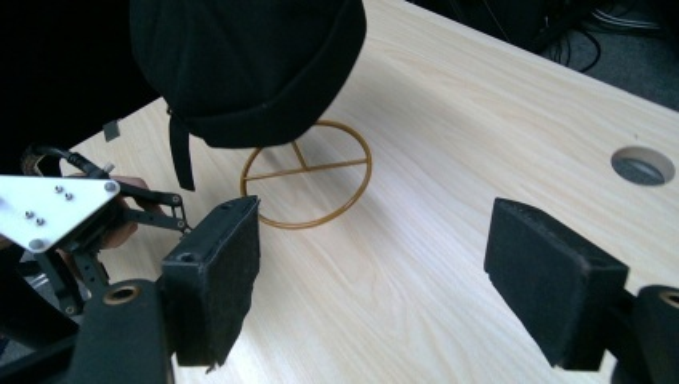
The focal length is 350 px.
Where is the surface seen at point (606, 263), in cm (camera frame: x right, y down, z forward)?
(5.0, 1.3, 6.5)

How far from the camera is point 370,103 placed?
46.0 centimetres

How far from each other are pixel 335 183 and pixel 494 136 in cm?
18.5

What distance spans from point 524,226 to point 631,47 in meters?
1.788

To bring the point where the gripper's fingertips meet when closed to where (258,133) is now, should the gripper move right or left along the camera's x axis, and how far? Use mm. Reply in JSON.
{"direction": "left", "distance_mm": 61}

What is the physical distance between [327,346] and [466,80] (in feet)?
1.181

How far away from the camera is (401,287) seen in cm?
31.2

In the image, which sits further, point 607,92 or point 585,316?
point 607,92

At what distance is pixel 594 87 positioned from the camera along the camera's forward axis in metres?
0.400

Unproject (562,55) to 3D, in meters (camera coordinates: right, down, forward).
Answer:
(0.911, -0.556, 1.404)

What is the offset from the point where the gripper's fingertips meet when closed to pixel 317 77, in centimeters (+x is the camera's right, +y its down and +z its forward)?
(-2.2, -7.9, 10.9)

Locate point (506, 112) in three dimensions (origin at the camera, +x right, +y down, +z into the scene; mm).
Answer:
(196, -92, 404)

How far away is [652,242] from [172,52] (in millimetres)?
401

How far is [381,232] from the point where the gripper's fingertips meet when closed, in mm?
240

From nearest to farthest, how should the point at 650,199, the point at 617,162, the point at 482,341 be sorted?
the point at 482,341, the point at 650,199, the point at 617,162

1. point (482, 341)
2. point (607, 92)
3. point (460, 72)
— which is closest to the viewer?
point (482, 341)

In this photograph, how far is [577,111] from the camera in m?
0.385

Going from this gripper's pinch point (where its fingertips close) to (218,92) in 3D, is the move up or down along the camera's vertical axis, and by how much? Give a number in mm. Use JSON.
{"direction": "up", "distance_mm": 68}

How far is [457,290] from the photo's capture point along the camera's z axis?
11.83 inches

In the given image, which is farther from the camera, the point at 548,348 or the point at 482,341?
the point at 482,341

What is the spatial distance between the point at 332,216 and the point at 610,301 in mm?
308

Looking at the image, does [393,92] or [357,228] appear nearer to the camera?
[357,228]

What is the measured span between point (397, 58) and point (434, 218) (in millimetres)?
272

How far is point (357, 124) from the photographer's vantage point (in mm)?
443

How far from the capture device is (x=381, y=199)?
14.57 inches

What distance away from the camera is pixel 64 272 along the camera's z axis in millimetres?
262

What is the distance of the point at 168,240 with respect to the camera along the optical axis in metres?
0.398
